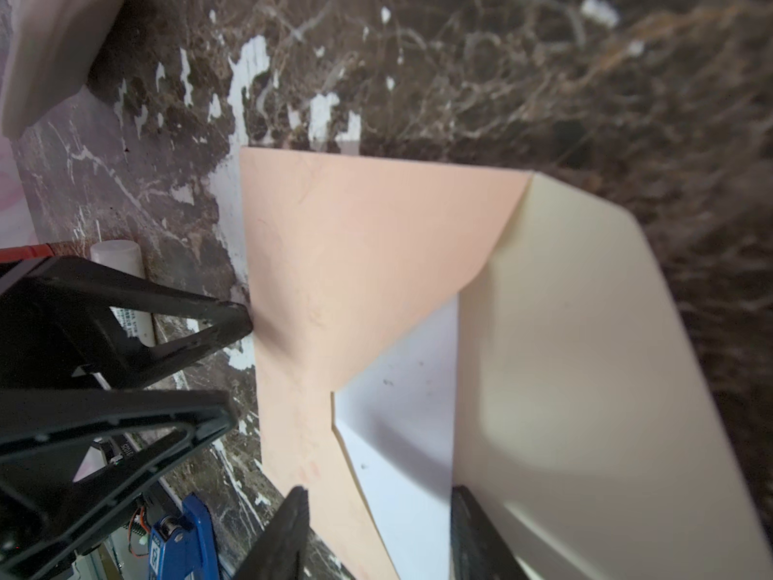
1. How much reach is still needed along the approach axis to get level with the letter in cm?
The forward distance from the fingertips along the gripper's axis to the letter is 1.0 cm.
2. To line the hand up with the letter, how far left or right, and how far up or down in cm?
To aim the arm at the letter, jog it 0.8 cm to the right and 0.1 cm up.
